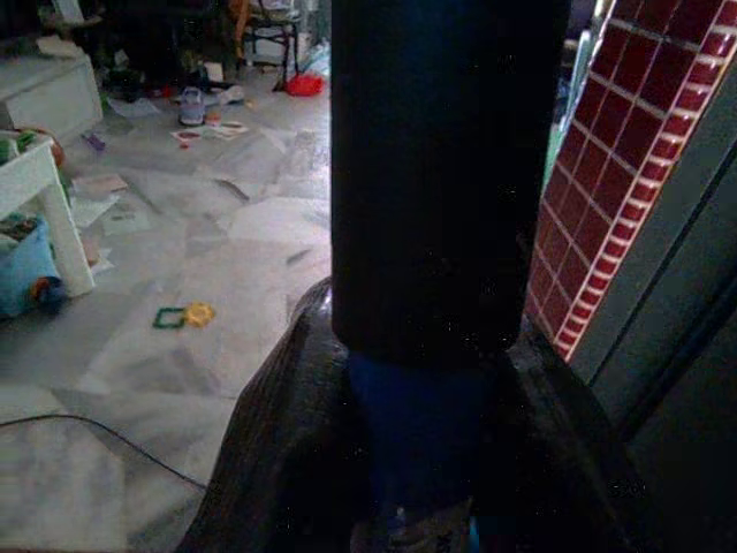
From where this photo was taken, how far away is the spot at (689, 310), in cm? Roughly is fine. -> approximately 46 centimetres
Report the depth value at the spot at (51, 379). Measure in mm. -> approximately 996 millimetres
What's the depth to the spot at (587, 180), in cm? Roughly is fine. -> approximately 49 centimetres
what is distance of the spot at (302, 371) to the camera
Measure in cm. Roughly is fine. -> approximately 6 centimetres
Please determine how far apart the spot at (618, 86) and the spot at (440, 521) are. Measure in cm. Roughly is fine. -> approximately 49 centimetres
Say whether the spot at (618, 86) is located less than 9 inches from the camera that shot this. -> no
